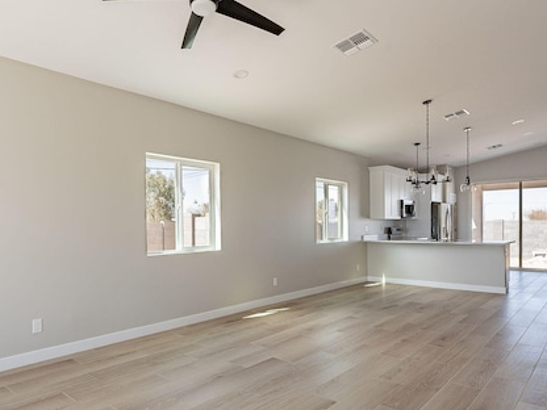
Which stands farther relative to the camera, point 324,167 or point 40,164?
point 324,167

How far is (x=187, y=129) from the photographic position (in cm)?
474

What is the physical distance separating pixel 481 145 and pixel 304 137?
4.66 meters

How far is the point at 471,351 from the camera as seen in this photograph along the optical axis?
147 inches

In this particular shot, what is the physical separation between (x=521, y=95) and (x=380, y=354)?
449cm

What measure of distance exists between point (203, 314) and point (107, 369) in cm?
179

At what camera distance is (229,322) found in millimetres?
4704

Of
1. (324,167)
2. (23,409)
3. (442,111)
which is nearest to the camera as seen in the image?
(23,409)

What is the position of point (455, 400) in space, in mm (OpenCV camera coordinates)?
(1266, 1382, 2686)

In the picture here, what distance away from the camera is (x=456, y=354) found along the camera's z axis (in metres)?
3.67

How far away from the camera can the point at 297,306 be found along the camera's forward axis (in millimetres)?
5698

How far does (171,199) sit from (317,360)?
2.57 meters

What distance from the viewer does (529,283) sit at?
802 centimetres

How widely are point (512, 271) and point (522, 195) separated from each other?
1983mm

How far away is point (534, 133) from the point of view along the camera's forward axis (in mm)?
8548

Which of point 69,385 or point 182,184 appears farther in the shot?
point 182,184

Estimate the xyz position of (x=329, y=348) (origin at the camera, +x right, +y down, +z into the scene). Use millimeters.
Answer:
(547, 1460, 3756)

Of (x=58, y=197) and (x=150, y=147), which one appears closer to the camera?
(x=58, y=197)

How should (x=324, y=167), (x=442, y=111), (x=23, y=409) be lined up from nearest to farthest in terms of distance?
(x=23, y=409) < (x=442, y=111) < (x=324, y=167)

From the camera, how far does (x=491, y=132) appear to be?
785cm

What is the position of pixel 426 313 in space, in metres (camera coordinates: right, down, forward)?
(2.09, 1.52, 5.35)

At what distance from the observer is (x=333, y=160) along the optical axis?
7625 millimetres

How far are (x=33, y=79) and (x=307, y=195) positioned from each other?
455cm
